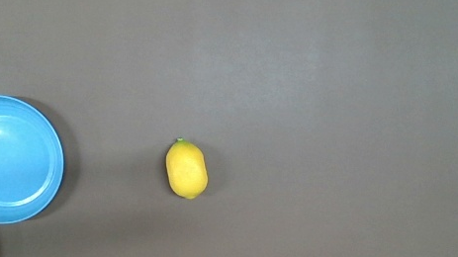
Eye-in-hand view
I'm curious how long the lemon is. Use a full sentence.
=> The true length of the lemon, not its pixel size, is 0.092 meters.
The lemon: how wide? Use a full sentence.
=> From the image, the width of the lemon is estimated at 0.055 meters.
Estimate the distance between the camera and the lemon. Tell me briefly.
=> The lemon lies at roughly 0.550 meters from the camera.
